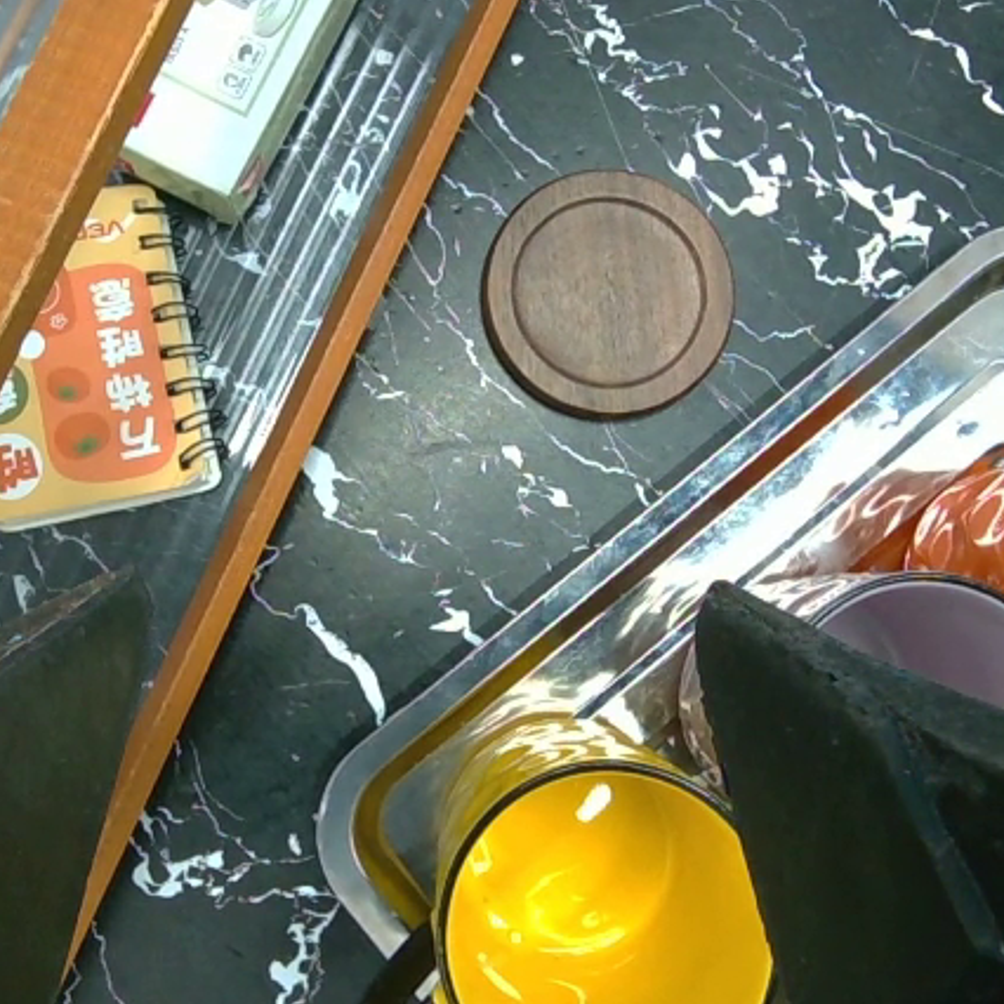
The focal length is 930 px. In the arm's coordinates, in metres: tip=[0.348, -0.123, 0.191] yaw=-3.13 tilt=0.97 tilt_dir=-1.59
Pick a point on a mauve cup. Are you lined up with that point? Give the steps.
Mauve cup: pixel (941, 628)
Spot straight below the gripper: (402, 592)
Gap right in the picture ≈ 0.150 m
Gap up in the picture ≈ -0.010 m
Picture right, in the arm's axes = (cos(yaw), sin(yaw)) = (cos(-3.13), sin(-3.13)) = (-1.000, -0.012)
Picture up, in the arm's axes = (-sin(yaw), cos(yaw)) = (0.012, -1.000)
Move = gap right * picture right + gap up * picture up = 0.150 * (-1.000, -0.012) + (-0.010) * (0.012, -1.000) = (-0.150, 0.008) m
Goal = tip + move = (0.348, -0.123) + (-0.150, 0.008) = (0.198, -0.115) m
Distance to move = sqrt((-0.150)^2 + 0.008^2) = 0.150 m
Lined up (within 0.02 m)? 0.150 >= 0.02, so no
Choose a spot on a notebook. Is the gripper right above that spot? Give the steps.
Notebook: pixel (102, 423)
Spot straight below the gripper: (402, 592)
Gap right in the picture ≈ -0.101 m
Gap up in the picture ≈ 0.056 m
Picture right, in the arm's axes = (cos(yaw), sin(yaw)) = (cos(-3.13), sin(-3.13)) = (-1.000, -0.012)
Picture up, in the arm's axes = (-sin(yaw), cos(yaw)) = (0.012, -1.000)
Move = gap right * picture right + gap up * picture up = -0.101 * (-1.000, -0.012) + 0.056 * (0.012, -1.000) = (0.102, -0.055) m
Goal = tip + move = (0.348, -0.123) + (0.102, -0.055) = (0.450, -0.178) m
Distance to move = sqrt(0.102^2 + (-0.055)^2) = 0.116 m
Lined up (within 0.02 m)? 0.116 >= 0.02, so no
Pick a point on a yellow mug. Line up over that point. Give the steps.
Yellow mug: pixel (595, 917)
Spot straight below the gripper: (402, 592)
Gap right in the picture ≈ 0.063 m
Gap up in the picture ≈ -0.105 m
Picture right, in the arm's axes = (cos(yaw), sin(yaw)) = (cos(-3.13), sin(-3.13)) = (-1.000, -0.012)
Picture up, in the arm's axes = (-sin(yaw), cos(yaw)) = (0.012, -1.000)
Move = gap right * picture right + gap up * picture up = 0.063 * (-1.000, -0.012) + (-0.105) * (0.012, -1.000) = (-0.064, 0.104) m
Goal = tip + move = (0.348, -0.123) + (-0.064, 0.104) = (0.284, -0.019) m
Distance to move = sqrt((-0.064)^2 + 0.104^2) = 0.122 m
Lined up to begin with (within 0.02 m)? 0.122 >= 0.02, so no
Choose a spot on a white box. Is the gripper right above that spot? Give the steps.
White box: pixel (248, 55)
Spot straight below the gripper: (402, 592)
Gap right in the picture ≈ -0.051 m
Gap up in the picture ≈ 0.170 m
Picture right, in the arm's axes = (cos(yaw), sin(yaw)) = (cos(-3.13), sin(-3.13)) = (-1.000, -0.012)
Picture up, in the arm's axes = (-sin(yaw), cos(yaw)) = (0.012, -1.000)
Move = gap right * picture right + gap up * picture up = -0.051 * (-1.000, -0.012) + 0.170 * (0.012, -1.000) = (0.053, -0.169) m
Goal = tip + move = (0.348, -0.123) + (0.053, -0.169) = (0.401, -0.292) m
Distance to move = sqrt(0.053^2 + (-0.169)^2) = 0.177 m
Lined up (within 0.02 m)? 0.177 >= 0.02, so no
